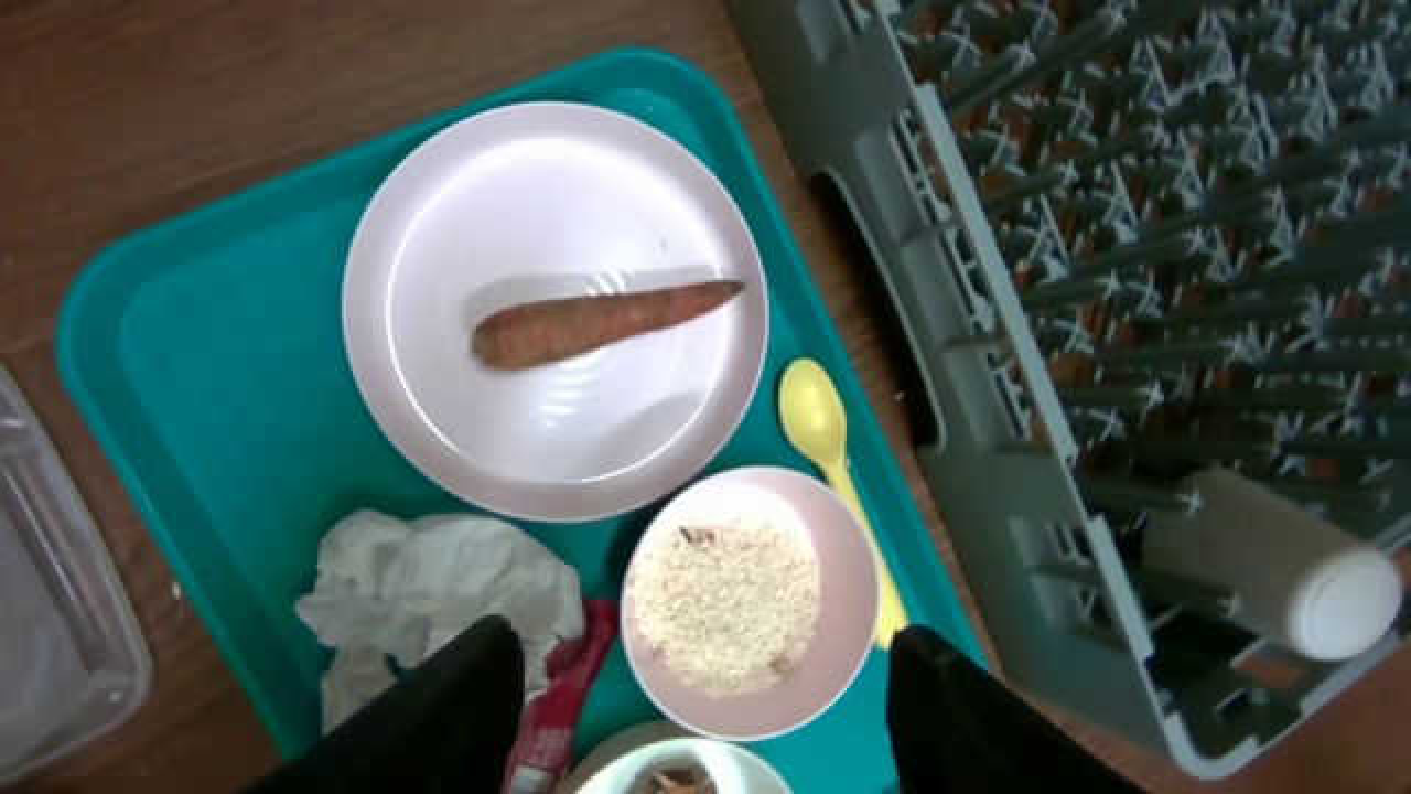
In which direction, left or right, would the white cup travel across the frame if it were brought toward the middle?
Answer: left
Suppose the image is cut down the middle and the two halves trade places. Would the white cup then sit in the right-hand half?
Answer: no
